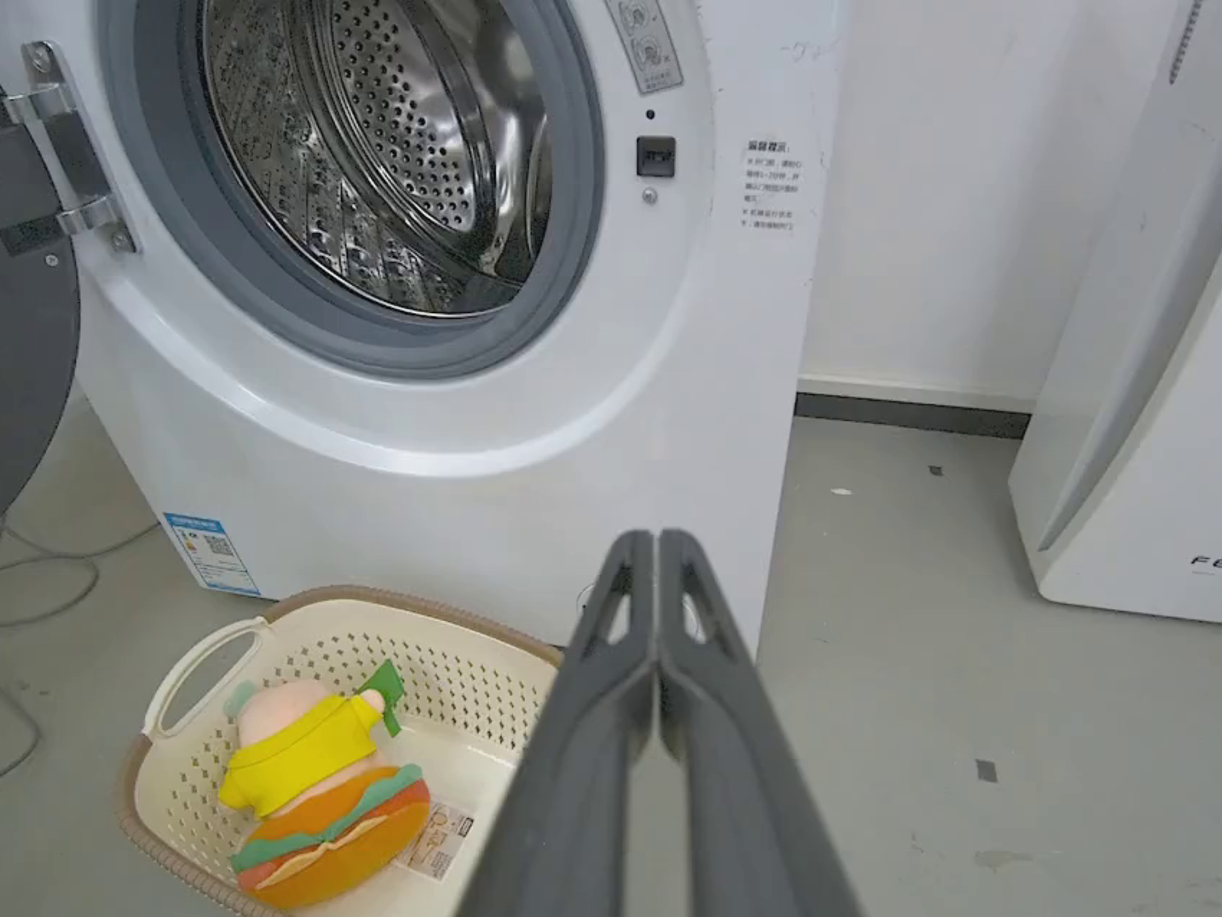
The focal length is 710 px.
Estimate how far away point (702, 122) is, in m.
0.384
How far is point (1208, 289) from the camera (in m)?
0.522
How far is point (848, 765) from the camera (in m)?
0.633
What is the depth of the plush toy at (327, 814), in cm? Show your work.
Actual size: about 16.3 cm
Opposite edges: (303, 680), (341, 892)
Size in pixels = sqrt((341 - 303)^2 + (892 - 680)^2) = 215 px
Depth = focal length * actual size / size in pixels = 710 * 16.3 / 215 = 53.8 cm
